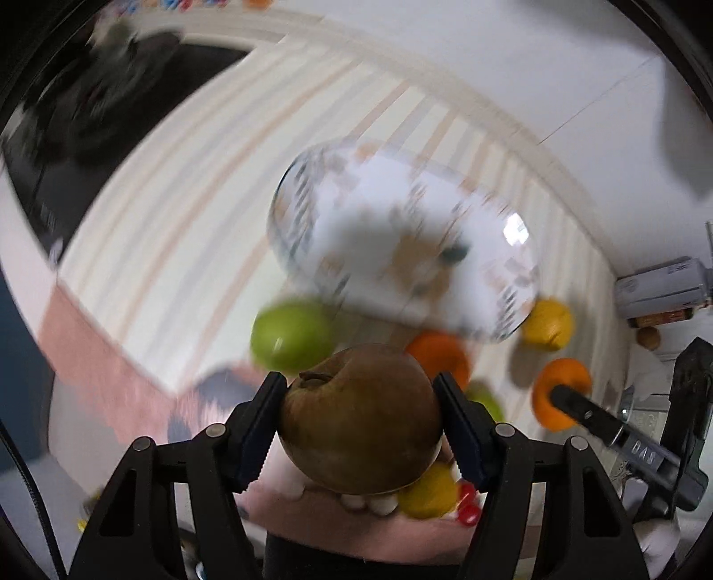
Measured from the camera, is the point at <297, 440> farther than the point at <341, 179>? Yes or no?
No.
Compute the depth difference, the point at <222, 332> minus the point at <366, 367>. Measure in millimeters. Digits only.
120
Relative to the point at <163, 439>, how far back does the point at <150, 154> sit (millimeters)? Digits only.
28
Is the point at <224, 350> less than 400 millimeters out from the lens? Yes or no?
Yes.
Measure how far the point at <341, 179> and the point at <222, 332> are from each other. Measure in millimeters. Digits only.
177
